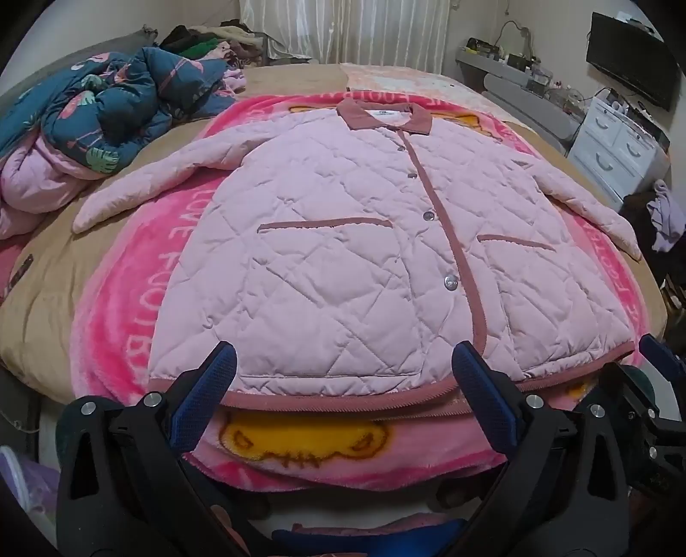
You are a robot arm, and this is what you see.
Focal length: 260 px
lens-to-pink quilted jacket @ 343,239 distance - 26 centimetres
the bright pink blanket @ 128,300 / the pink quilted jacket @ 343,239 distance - 27 centimetres
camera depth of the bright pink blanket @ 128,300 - 24 centimetres
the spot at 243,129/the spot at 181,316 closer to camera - the spot at 181,316
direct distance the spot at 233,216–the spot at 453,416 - 32 centimetres
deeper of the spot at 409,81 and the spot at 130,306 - the spot at 409,81
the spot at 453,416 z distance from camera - 20 centimetres
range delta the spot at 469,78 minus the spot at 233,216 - 183 centimetres
